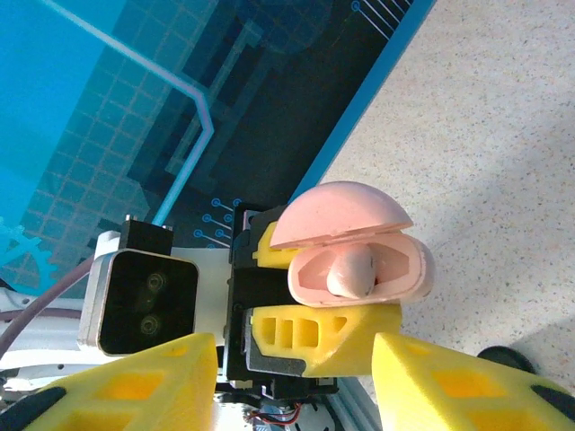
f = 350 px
1. Any idea how far the point at 156,148 is from the point at 260,312 (centimeters)? Roughly is fine. Tell me briefly.
Straight line: 55 centimetres.
2. Any idea how far the point at 541,72 is from the point at 40,176 (centimeters)? Roughly is fine. Tell me briefly.
Straight line: 72 centimetres.
3. Any idea how far the point at 28,217 is from the point at 209,264 (centimeters)? Roughly is fine. Tell me briefly.
Straight line: 57 centimetres.
4. is the point at 541,72 nearer to camera compared to the point at 28,217
yes
5. The point at 40,176 is how far from the camera (centimeters)? Roughly is fine. Tell me briefly.
About 57 centimetres from the camera.
6. The point at 209,264 — depth (centimeters)? Roughly is fine. Tell me briefly.
It's roughly 19 centimetres from the lens.
7. At what distance from the camera does the point at 156,148 appear (centimeters)? Roughly is fine. Tell me briefly.
62 centimetres from the camera.
